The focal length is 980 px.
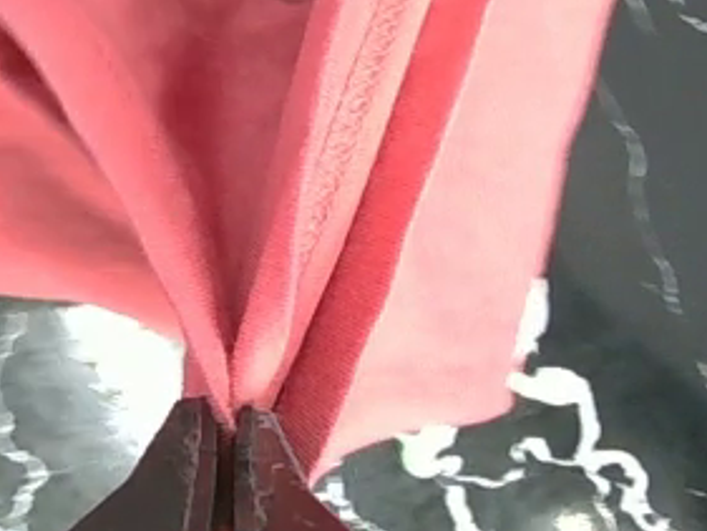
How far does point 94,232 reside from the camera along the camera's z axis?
0.750ft

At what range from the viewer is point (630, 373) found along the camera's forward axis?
329 mm

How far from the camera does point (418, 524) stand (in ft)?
0.99

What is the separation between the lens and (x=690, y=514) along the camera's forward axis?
352mm

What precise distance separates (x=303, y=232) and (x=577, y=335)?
0.586 feet

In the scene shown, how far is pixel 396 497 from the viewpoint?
0.30m

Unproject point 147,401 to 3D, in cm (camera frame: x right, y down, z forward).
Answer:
(-5.5, 3.6, 25.7)

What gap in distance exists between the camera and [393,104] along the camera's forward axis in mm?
170

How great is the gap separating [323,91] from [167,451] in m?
0.07

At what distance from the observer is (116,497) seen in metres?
0.10

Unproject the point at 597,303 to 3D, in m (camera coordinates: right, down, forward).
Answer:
(0.076, 0.012, 0.318)

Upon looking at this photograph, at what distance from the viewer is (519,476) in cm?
31.6

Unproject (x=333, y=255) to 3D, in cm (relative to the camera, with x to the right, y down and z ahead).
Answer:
(-0.4, -0.2, 16.6)

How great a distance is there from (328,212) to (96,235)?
8.6 centimetres

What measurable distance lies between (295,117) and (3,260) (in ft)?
0.34

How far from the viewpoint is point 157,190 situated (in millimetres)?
155
